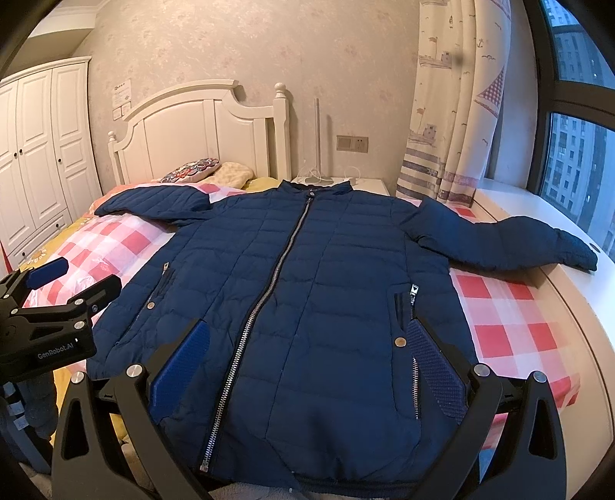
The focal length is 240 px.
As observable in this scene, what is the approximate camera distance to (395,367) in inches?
8.30

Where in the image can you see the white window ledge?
[556, 206]

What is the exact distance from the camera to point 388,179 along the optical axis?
1.289 m

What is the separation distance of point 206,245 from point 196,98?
50.14 inches

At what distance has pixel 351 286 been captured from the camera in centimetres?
31.1

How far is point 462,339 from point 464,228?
11.28 inches

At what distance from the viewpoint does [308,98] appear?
110.5 centimetres

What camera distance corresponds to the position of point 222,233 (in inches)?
18.21

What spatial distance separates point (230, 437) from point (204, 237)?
1.249 ft

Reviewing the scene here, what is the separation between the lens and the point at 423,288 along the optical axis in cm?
30.4

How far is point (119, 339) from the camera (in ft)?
0.767

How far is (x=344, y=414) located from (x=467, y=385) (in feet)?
0.500

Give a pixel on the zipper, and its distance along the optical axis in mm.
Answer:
[269,292], 306 mm

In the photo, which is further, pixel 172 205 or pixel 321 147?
pixel 321 147

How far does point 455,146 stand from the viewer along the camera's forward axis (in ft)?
1.800

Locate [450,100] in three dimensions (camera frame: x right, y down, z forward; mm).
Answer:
(545, -595, 655)

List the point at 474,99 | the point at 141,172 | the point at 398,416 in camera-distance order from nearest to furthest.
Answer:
the point at 398,416 < the point at 474,99 < the point at 141,172

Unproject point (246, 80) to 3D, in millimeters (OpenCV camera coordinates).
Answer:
(-366, -1012, 1071)

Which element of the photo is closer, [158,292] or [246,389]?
[246,389]
